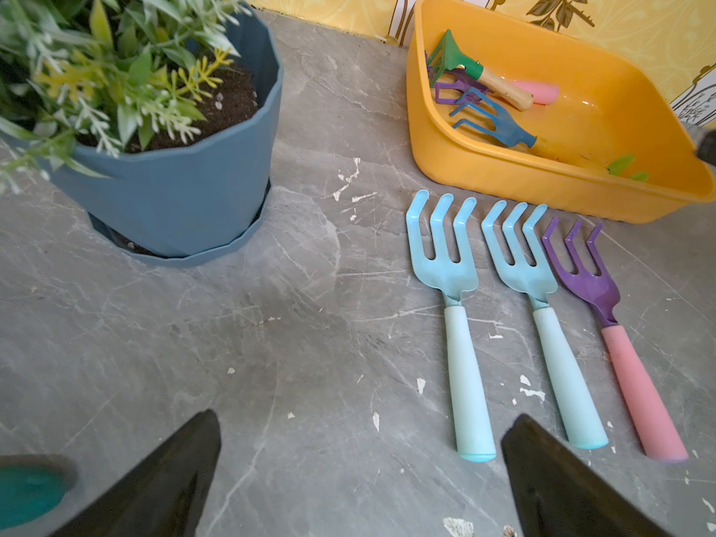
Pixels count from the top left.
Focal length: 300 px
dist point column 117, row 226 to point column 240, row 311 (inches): 3.6
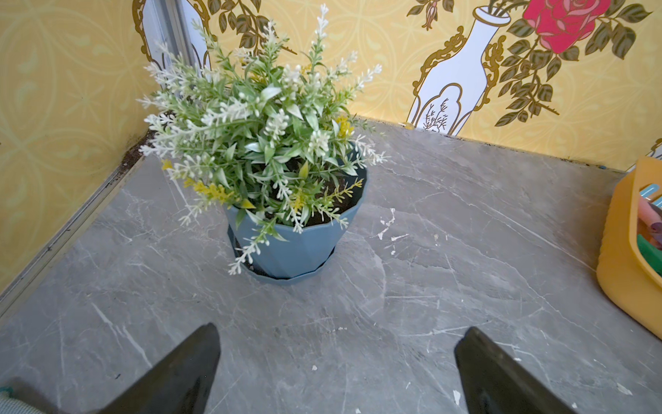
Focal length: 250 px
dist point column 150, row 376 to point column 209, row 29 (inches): 21.5
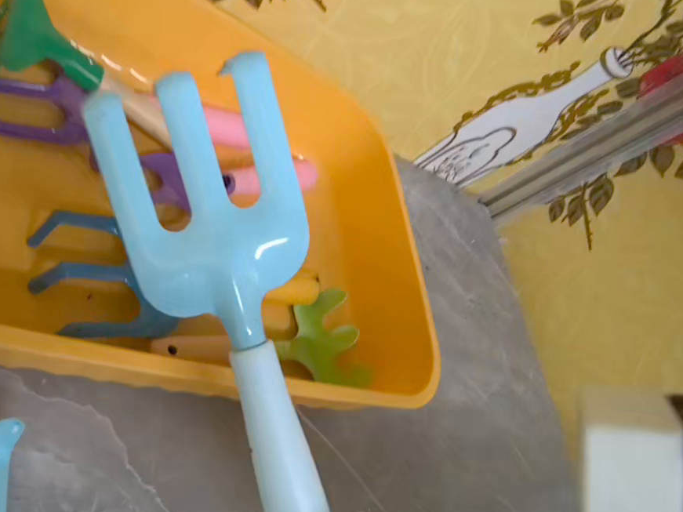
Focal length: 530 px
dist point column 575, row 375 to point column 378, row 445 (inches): 16.5
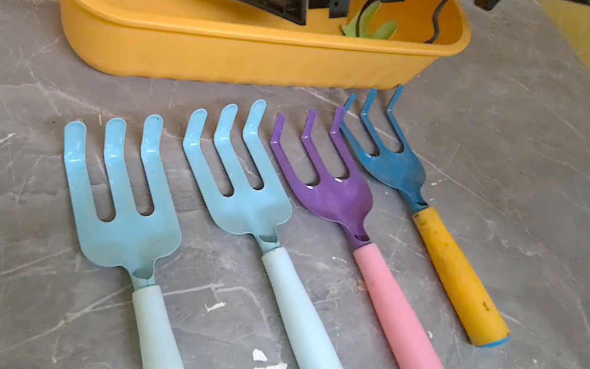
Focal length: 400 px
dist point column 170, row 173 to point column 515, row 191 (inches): 13.7
